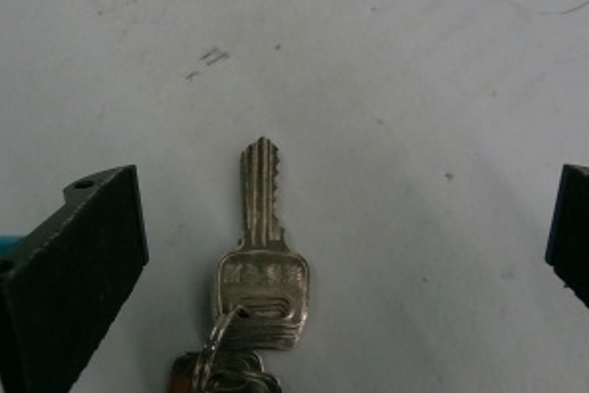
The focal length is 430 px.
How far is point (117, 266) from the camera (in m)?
0.082
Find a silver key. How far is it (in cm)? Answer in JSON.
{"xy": [262, 270], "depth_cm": 11.0}
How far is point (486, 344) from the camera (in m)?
0.116
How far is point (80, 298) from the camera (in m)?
0.070
